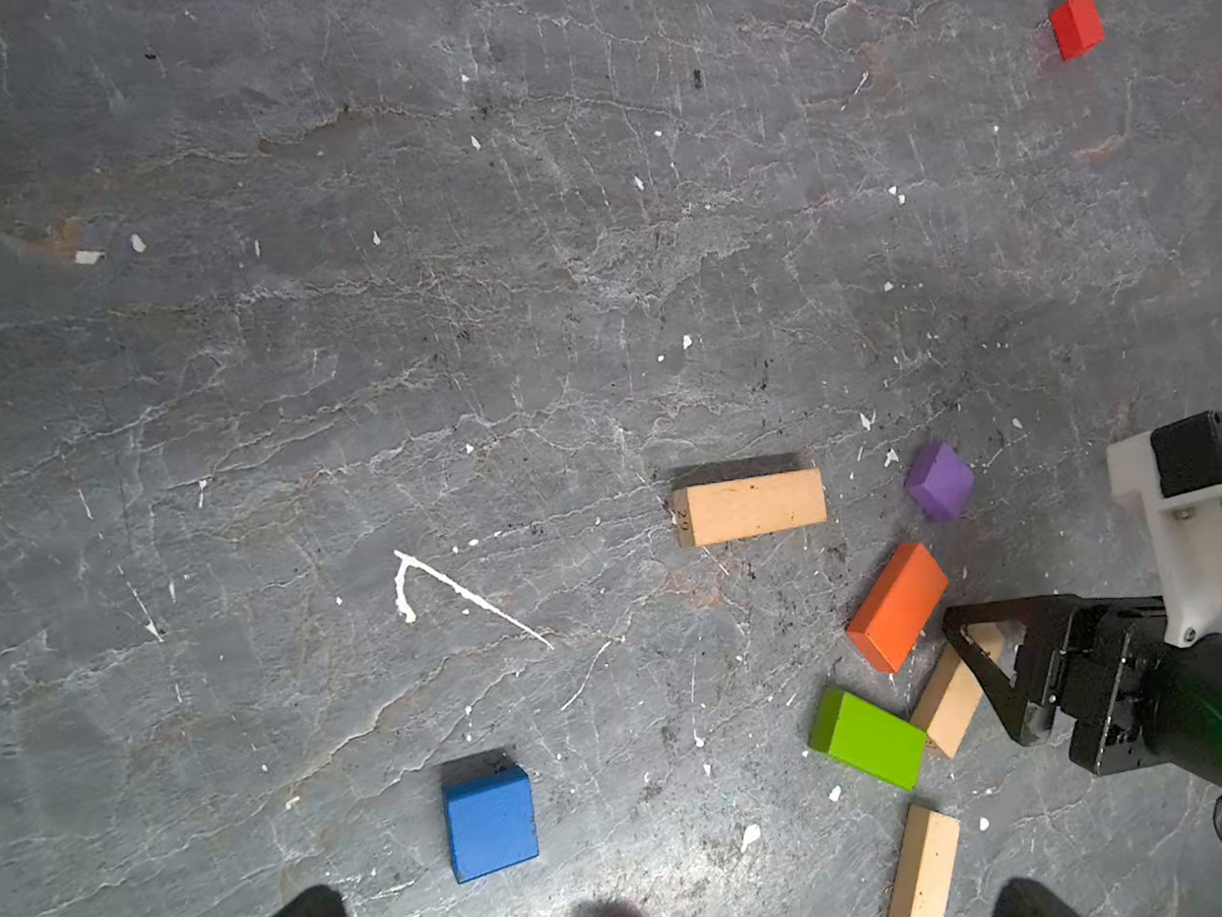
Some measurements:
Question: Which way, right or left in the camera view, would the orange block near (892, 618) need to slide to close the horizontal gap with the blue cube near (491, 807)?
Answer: Left.

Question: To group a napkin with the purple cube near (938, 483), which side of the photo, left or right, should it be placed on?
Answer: Right.

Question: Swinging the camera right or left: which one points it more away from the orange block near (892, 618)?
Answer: Left.

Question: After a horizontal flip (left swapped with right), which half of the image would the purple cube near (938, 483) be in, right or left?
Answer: Left.

